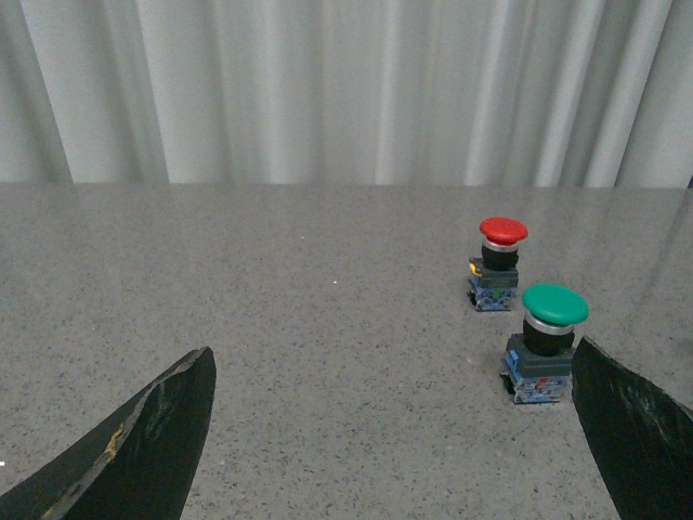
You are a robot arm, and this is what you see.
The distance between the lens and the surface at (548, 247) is 48.7 cm.
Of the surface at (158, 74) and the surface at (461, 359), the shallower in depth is the surface at (461, 359).
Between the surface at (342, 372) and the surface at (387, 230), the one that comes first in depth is the surface at (342, 372).
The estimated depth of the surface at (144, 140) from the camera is 66.4 cm.
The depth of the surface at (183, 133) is 63.6 cm.
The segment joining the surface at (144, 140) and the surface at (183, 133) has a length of 7.7 cm.
